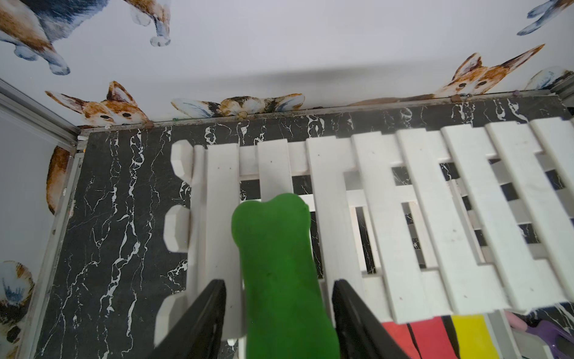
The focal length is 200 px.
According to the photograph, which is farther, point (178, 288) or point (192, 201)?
point (178, 288)

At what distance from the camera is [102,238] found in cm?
37.3

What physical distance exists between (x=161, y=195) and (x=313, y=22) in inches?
15.73

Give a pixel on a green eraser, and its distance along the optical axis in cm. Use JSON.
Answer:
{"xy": [272, 249], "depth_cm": 9.1}

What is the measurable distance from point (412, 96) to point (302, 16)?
1.114 feet

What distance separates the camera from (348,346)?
0.080 m

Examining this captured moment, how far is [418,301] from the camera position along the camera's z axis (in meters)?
0.106

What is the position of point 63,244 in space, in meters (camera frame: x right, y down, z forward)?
(-0.418, 0.114, 0.368)

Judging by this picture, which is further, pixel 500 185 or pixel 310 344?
pixel 500 185

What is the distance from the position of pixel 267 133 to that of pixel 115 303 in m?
0.400

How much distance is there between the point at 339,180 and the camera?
0.402ft

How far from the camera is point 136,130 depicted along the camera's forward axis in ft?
1.464

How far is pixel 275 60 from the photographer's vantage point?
0.360m

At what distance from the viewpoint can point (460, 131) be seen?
136mm

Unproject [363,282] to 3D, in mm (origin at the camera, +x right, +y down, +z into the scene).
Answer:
(39, 49, 107)

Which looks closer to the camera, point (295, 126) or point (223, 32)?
point (223, 32)

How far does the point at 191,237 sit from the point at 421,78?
525 mm

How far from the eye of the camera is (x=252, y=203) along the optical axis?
0.328ft
